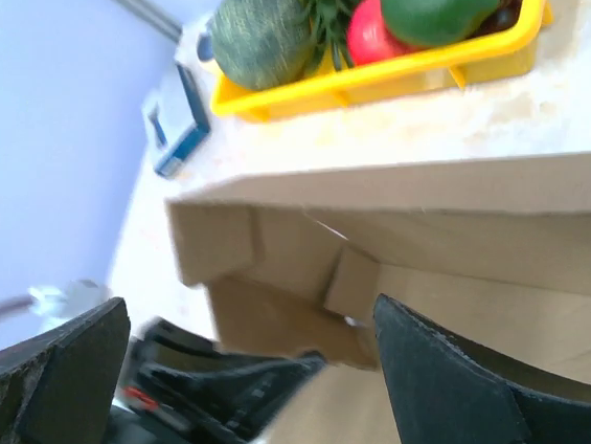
> Would an arrow drawn from the gripper pointing away from the red apple aim to the right or left?
left
> Going to the red apple and then back again, does the gripper move leftward first, in the camera's view?
no
> Want the green fruit at (422,20) closer to the image centre? Push it from which side, left or right?
right
> From the camera's view, which side of the green fruit at (422,20), right or left, is farther from the gripper?
right
